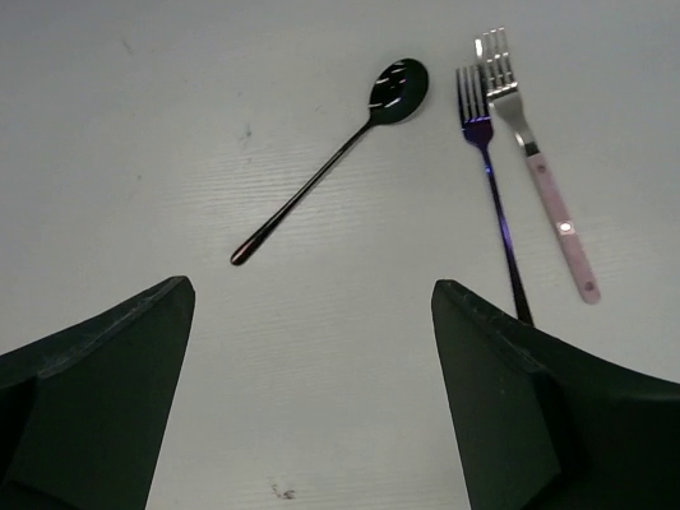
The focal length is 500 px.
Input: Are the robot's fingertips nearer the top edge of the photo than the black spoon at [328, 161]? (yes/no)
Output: no
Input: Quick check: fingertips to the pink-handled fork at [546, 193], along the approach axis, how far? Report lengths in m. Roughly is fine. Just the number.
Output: 0.17
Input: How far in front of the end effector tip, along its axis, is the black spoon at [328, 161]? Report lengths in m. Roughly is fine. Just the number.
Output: 0.21
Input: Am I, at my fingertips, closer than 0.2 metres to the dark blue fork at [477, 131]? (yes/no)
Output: no
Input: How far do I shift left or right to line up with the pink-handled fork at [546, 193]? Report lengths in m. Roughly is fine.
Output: right: 0.16
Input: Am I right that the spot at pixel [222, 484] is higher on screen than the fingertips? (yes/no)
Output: no
